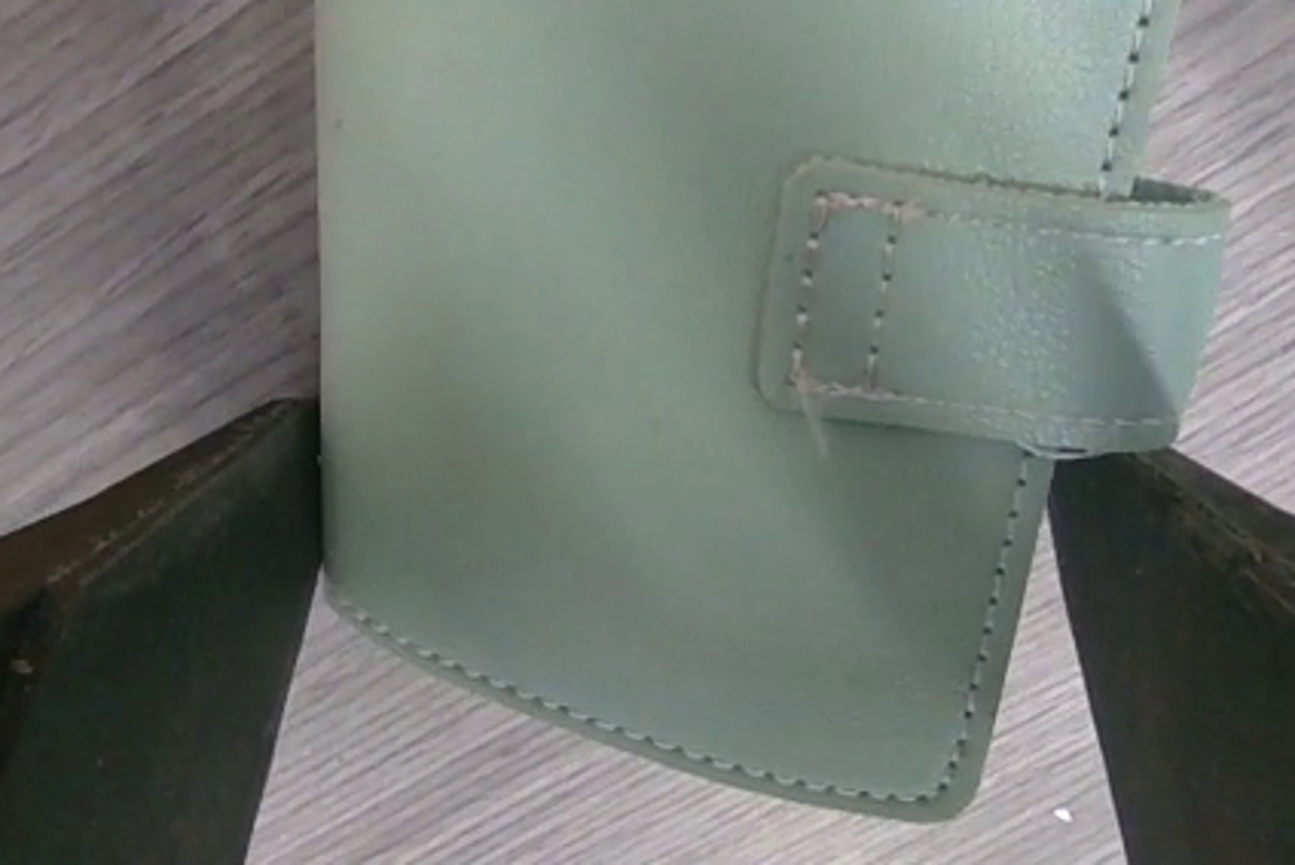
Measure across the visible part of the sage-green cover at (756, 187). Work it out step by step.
Physical size ≈ 7.9 cm
Endpoints: (323, 171), (1220, 205)
Size in the image = √((1220 - 323)² + (205 - 171)²) = 898 px
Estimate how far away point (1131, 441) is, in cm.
11.3
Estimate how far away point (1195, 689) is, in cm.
10.4
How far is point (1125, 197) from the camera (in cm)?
10.6
